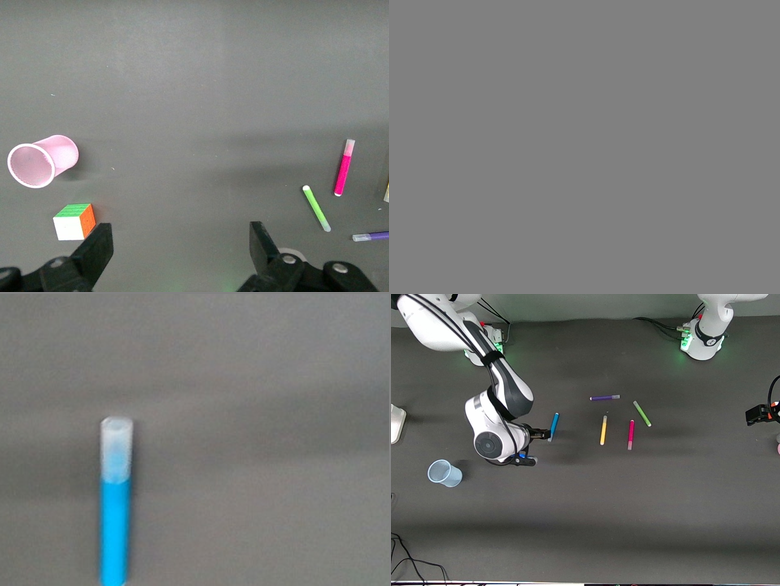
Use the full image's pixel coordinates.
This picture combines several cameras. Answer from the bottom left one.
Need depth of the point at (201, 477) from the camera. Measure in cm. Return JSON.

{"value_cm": 28.5}

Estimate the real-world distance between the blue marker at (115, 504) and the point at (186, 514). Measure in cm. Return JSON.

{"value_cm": 4.4}

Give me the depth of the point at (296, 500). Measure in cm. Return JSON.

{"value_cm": 29.8}

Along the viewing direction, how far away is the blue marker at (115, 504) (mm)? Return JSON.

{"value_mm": 282}

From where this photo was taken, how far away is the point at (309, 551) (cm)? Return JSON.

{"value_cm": 32.2}

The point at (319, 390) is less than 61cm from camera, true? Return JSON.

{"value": true}

